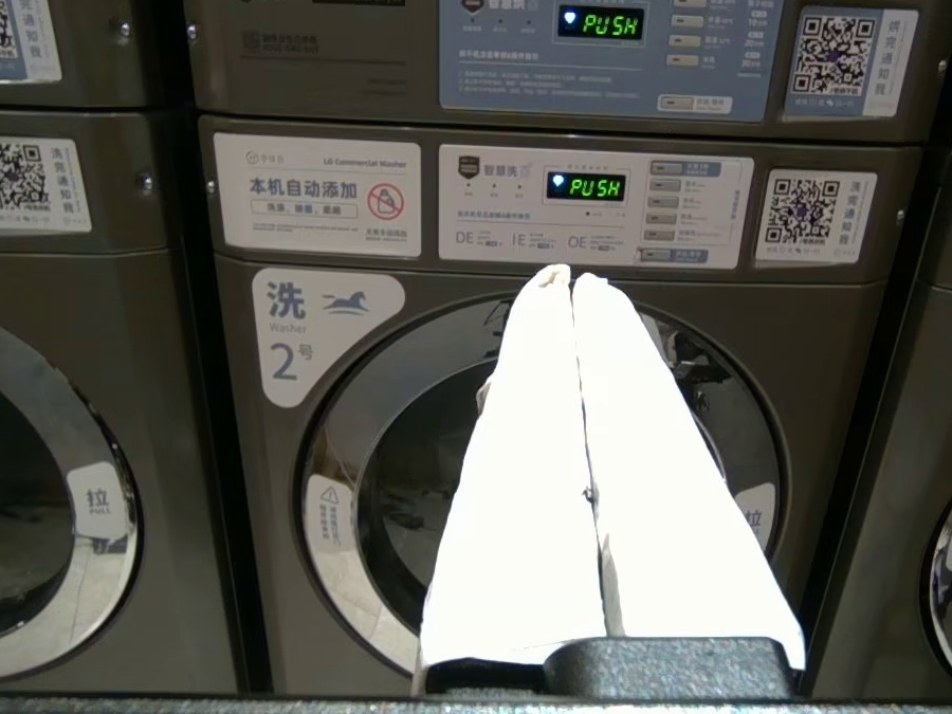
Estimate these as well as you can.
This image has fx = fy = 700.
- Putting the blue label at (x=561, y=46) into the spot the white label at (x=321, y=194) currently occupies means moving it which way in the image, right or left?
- Left.
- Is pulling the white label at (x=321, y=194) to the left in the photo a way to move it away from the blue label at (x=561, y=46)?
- Yes.
